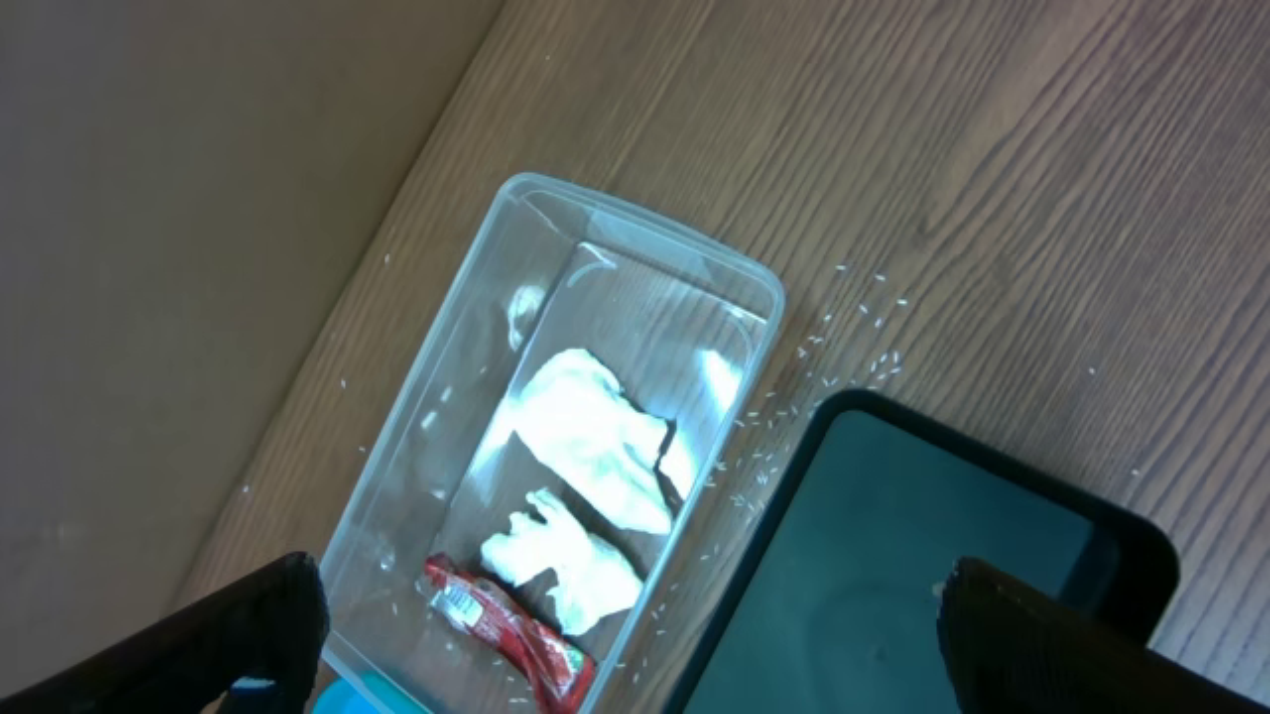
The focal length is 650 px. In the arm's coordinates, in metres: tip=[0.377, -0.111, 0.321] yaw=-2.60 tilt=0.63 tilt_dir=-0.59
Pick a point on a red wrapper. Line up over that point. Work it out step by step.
Red wrapper: pixel (473, 603)
Going straight down, the gripper lands at: (782, 476)
Error right in the picture: about -0.202 m
Error up in the picture: about -0.088 m
Picture right, in the arm's axes = (cos(yaw), sin(yaw)) = (cos(-2.60), sin(-2.60)) = (-0.857, -0.516)
Picture up, in the arm's axes = (-sin(yaw), cos(yaw)) = (0.516, -0.857)
Move = error right * picture right + error up * picture up = -0.202 * (-0.857, -0.516) + (-0.088) * (0.516, -0.857) = (0.128, 0.180) m
New position = tip + move = (0.377, -0.111) + (0.128, 0.180) = (0.505, 0.069) m
Distance to move = sqrt(0.128^2 + 0.180^2) = 0.221 m
Lined up to begin with (within 0.02 m)? 0.221 >= 0.02, so no
